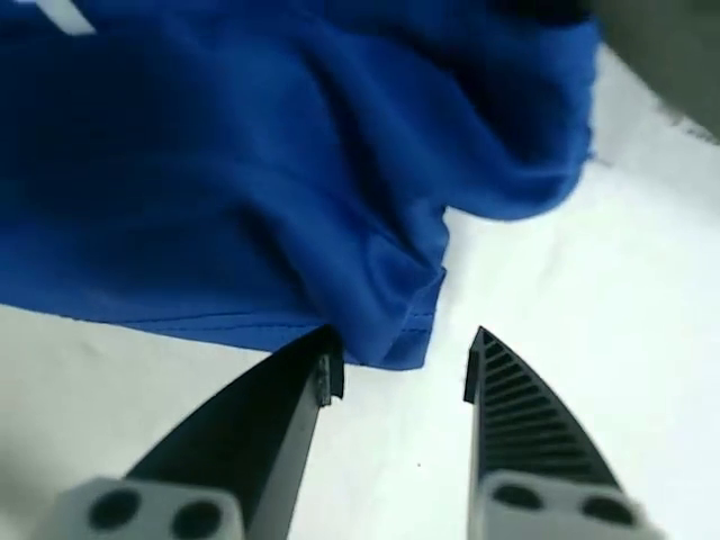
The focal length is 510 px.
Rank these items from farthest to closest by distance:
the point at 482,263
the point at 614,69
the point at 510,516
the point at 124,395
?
the point at 124,395 → the point at 482,263 → the point at 614,69 → the point at 510,516

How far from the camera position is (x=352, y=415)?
16.0 cm

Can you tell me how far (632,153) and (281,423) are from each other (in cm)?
9.3

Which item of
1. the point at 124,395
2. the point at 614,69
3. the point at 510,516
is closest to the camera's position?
the point at 510,516

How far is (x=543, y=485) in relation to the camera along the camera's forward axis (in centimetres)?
7.7

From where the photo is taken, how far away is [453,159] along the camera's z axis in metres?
0.117

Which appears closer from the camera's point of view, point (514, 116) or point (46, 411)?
point (514, 116)

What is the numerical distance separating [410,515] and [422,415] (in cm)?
5.0

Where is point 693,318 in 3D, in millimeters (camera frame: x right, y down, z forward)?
(82, 12, 130)

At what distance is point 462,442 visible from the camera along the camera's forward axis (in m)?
0.161

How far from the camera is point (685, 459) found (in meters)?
0.155

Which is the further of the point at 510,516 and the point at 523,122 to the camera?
the point at 523,122

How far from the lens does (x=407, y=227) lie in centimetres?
12.5

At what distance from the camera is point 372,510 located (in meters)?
0.182

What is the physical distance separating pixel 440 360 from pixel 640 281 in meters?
0.056

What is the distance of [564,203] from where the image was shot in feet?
0.388

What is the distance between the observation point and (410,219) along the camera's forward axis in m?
0.124

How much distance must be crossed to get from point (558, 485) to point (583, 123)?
2.81 inches

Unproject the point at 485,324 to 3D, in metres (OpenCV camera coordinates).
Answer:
(0.031, 0.015, 0.137)

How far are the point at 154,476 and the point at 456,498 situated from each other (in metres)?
0.121

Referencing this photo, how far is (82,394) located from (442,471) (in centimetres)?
12.1

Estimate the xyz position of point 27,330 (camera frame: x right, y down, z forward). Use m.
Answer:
(-0.105, 0.018, 0.154)

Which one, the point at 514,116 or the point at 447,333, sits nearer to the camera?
the point at 514,116
